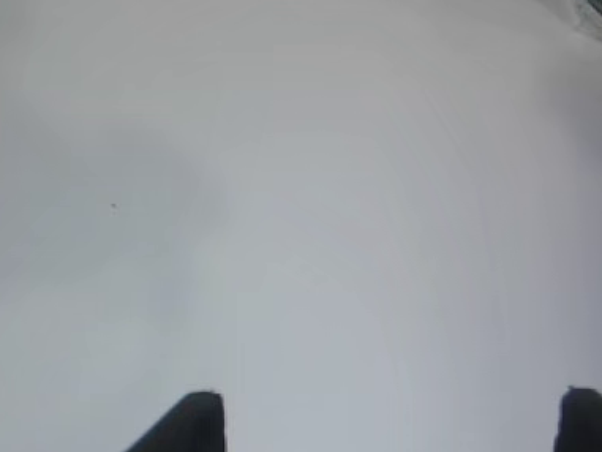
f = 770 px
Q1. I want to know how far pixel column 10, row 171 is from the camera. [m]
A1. around 0.404 metres

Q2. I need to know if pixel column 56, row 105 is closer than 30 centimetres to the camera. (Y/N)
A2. N

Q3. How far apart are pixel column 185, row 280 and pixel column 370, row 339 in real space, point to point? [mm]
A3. around 94 millimetres

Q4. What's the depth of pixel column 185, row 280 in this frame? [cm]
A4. around 38.1 centimetres

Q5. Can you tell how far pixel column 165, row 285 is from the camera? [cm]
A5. around 38.2 centimetres

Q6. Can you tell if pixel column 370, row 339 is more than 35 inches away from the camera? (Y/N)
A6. N

